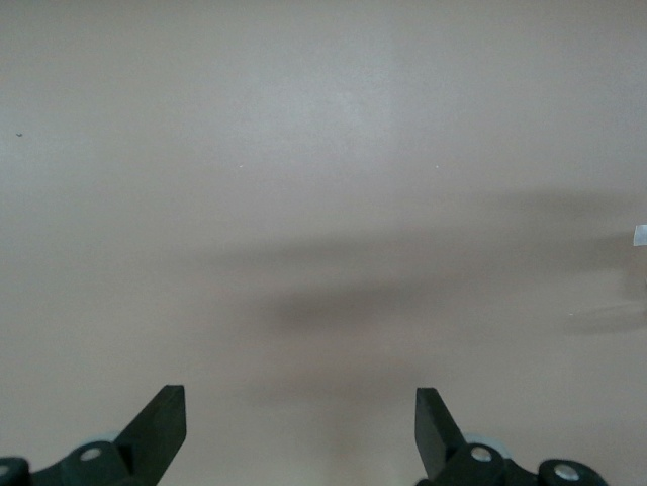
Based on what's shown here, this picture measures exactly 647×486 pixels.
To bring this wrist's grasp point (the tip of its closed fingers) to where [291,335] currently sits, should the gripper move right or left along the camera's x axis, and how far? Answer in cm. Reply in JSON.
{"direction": "left", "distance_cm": 4.2}

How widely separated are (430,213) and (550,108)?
0.21m

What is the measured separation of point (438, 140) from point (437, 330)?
10.81 inches

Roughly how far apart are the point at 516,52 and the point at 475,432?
0.56m

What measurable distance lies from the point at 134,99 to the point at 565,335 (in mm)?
702

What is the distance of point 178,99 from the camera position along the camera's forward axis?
52.0 centimetres

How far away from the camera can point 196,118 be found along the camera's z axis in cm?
52.5

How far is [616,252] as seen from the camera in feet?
1.83

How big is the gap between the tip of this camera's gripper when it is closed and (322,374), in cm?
45.3

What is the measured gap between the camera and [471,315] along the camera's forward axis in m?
0.58

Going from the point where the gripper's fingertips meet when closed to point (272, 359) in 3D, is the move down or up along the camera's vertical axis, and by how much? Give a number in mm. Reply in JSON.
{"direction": "down", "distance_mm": 108}

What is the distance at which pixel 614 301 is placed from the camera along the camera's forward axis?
574 millimetres

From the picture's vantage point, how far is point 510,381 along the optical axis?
59.9 centimetres

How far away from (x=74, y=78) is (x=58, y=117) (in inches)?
2.26

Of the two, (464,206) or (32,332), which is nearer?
(464,206)

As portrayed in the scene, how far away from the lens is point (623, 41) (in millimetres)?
502

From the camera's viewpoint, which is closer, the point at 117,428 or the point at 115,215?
the point at 115,215

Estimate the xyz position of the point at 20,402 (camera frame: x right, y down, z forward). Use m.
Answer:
(-0.481, 0.244, 0.612)

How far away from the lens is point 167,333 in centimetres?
58.7

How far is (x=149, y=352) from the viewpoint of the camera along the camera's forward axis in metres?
0.59

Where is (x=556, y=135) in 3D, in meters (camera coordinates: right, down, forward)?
(0.311, -0.152, 0.526)

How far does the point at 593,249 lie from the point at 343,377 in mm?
410

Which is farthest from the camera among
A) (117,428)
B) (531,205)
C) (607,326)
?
(117,428)

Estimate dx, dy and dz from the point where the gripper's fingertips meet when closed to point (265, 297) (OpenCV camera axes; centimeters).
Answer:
(-7.9, 1.1, 41.0)

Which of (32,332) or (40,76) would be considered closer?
(40,76)

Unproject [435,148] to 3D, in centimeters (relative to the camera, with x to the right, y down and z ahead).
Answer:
(14.7, -13.4, 53.1)

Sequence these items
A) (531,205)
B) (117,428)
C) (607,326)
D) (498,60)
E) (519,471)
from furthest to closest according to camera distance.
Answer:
1. (117,428)
2. (607,326)
3. (531,205)
4. (498,60)
5. (519,471)
